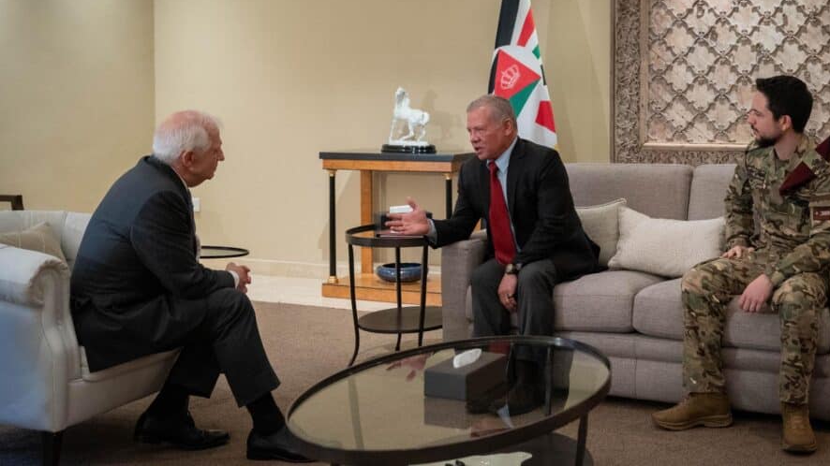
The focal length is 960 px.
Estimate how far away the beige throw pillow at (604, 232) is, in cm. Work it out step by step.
Opposite edges: (605, 202), (605, 266)
Real size ≈ 25.6 cm
Size in the image = 266 - 202 = 64 px
Depth = focal length × real size / size in the image = 960 × 25.6 / 64 = 384.0 cm
